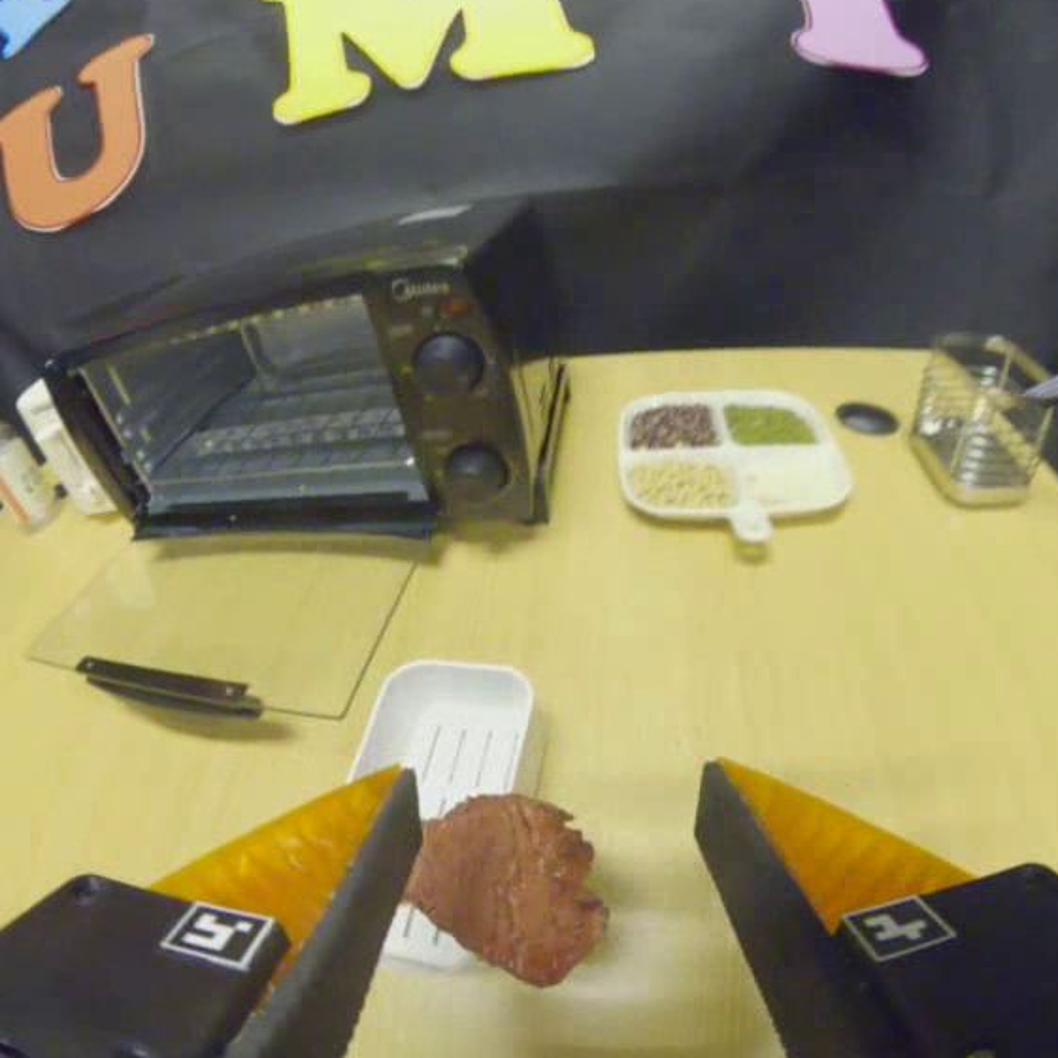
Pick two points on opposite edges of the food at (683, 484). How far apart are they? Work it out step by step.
True span ≈ 6.5 cm
Edges: (630, 484), (732, 484)
Apparent span = 732 − 630 = 102 px
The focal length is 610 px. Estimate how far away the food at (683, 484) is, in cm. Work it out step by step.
Distance = focal length × true span / apparent span = 610 × 6.5 / 102 = 38.9 cm
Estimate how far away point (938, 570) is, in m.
0.31
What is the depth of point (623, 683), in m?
0.28
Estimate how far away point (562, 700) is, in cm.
27.7
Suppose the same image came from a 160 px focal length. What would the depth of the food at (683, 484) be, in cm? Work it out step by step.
Distance = focal length × true span / apparent span = 160 × 6.5 / 102 = 10.2 cm
